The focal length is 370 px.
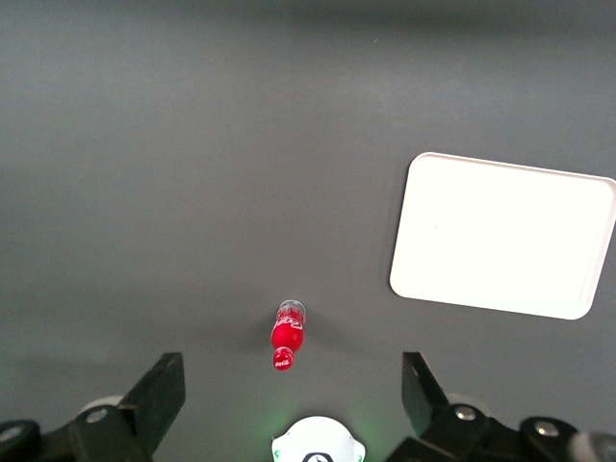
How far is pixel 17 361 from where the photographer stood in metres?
0.725

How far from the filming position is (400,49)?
61.8 centimetres

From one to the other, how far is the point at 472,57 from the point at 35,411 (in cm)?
106.5

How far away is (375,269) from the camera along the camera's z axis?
0.684 metres

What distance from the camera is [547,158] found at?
0.644 meters

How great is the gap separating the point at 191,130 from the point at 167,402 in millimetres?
594

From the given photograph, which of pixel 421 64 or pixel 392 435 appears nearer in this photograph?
pixel 421 64

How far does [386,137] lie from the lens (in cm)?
64.3

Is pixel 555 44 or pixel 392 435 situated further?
pixel 392 435

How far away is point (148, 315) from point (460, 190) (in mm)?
622

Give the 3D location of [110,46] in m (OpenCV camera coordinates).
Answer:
(-0.344, -0.315, 0.624)

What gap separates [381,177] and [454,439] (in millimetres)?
594

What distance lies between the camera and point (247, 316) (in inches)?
27.69

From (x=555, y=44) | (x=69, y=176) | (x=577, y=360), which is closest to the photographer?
(x=555, y=44)

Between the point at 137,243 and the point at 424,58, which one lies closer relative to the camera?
the point at 424,58

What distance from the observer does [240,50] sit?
622 mm

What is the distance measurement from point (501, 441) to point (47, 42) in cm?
81.9

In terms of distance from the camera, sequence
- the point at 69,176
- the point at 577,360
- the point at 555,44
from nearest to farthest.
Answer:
the point at 555,44 < the point at 69,176 < the point at 577,360

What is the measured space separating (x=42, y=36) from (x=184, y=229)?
15.75 inches

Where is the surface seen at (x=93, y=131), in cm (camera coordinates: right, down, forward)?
(-38.5, -17.7, 64.9)

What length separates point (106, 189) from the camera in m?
0.666

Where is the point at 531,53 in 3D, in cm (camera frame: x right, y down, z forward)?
(36.8, -29.9, 61.5)

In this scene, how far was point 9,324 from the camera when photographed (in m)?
0.712
